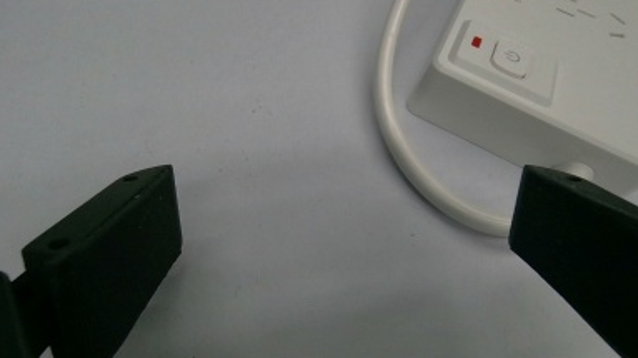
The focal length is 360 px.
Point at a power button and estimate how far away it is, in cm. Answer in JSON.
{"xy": [512, 59], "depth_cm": 13.0}
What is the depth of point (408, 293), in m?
0.109
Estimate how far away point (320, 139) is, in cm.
13.2
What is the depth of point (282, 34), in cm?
15.7
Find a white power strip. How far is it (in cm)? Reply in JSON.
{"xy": [540, 85], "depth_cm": 12.6}
